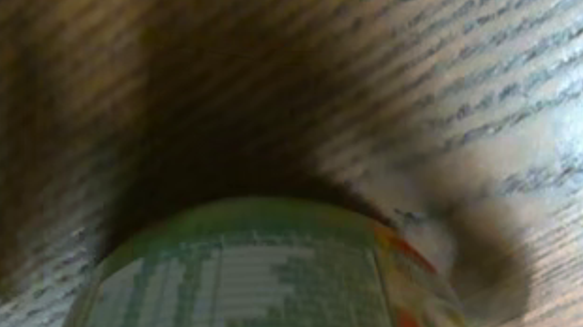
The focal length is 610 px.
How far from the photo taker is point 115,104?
89mm

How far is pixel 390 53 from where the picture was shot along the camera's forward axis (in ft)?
0.284

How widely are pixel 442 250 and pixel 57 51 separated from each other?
68 mm

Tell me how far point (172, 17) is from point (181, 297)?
0.038 metres

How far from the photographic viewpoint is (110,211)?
0.097 meters

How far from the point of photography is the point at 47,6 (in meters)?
0.082

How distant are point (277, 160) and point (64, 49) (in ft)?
0.114

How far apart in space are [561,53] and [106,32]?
6.5 centimetres

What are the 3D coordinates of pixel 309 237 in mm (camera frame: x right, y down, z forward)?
(2, 10, 80)

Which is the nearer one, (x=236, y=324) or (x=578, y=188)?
(x=236, y=324)

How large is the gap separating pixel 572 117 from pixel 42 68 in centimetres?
7.8

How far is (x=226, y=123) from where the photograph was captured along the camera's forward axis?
9.1cm

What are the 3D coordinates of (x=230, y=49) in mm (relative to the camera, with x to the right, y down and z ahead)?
(-9, -16, 86)

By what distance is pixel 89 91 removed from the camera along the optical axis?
88mm

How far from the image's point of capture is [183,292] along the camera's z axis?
71 mm

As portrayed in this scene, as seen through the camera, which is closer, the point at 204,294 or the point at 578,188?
the point at 204,294

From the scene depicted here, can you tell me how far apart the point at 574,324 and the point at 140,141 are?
0.081 metres

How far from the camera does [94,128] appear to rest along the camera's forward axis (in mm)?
91

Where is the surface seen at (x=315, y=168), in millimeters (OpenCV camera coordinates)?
(4, 1, 94)

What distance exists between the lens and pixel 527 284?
10.5 cm

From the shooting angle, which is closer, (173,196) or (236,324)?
(236,324)
